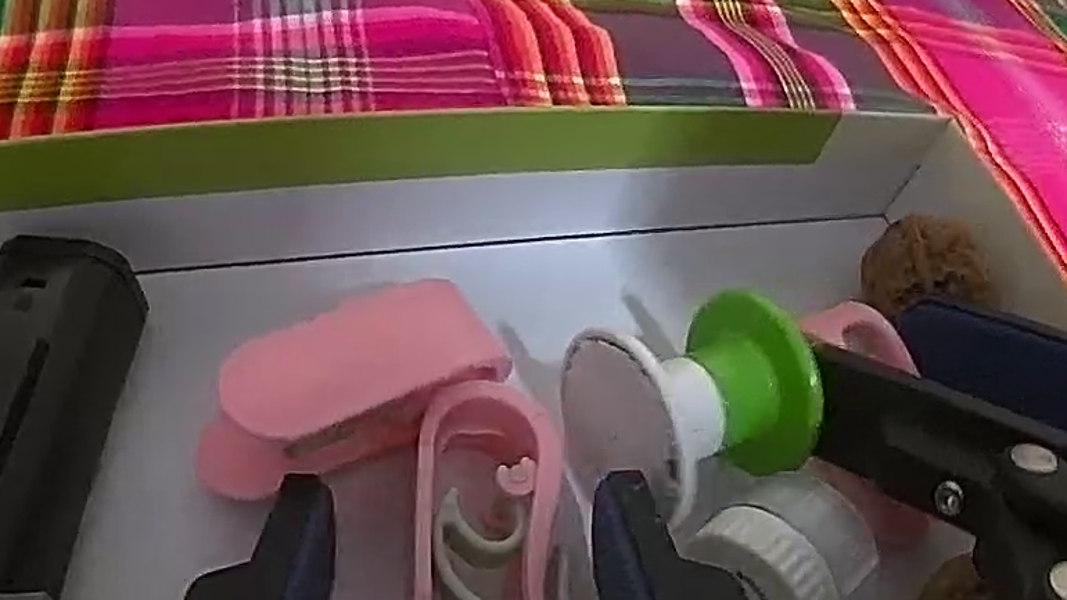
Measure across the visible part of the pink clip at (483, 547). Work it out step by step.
Real size ≈ 2.0 cm
Endpoints: (414, 545), (559, 550)
Size in pixels = √((559 − 414)² + (550 − 545)²) = 145 px
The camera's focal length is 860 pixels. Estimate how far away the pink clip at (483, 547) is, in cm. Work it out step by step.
Depth = focal length × real size / size in pixels = 860 × 2.0 / 145 = 11.9 cm
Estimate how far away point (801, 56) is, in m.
0.239
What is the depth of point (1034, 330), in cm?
13.1
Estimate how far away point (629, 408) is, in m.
0.129
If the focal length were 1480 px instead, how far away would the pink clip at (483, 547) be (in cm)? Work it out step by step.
Depth = focal length × real size / size in pixels = 1480 × 2.0 / 145 = 20.4 cm
